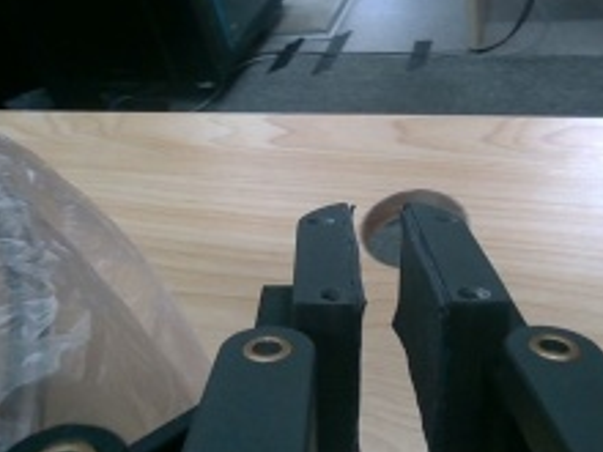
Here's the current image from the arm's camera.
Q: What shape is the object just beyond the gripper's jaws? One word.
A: Round
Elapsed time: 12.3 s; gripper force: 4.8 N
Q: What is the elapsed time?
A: 12.3 s
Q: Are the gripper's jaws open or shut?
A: Open
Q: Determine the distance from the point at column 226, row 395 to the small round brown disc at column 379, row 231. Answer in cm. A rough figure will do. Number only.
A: 22
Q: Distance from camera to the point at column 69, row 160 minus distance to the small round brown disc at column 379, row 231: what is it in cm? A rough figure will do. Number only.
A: 11
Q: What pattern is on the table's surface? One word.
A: Woodgrain
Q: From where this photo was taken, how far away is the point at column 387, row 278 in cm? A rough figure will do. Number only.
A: 26
